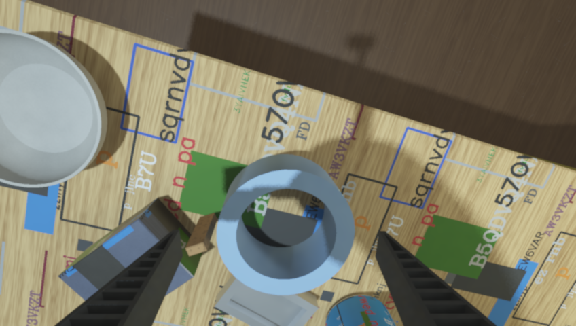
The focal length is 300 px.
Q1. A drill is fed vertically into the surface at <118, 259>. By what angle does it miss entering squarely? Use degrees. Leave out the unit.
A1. 0

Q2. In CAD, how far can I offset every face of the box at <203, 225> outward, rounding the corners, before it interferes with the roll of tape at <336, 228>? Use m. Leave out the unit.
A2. 0.007

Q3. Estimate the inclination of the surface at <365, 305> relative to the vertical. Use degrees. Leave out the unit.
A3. 0

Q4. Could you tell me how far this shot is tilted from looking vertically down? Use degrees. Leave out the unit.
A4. 16

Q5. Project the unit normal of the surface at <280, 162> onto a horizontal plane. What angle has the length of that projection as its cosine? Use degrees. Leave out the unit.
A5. 0

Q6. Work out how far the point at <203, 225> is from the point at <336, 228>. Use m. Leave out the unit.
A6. 0.108

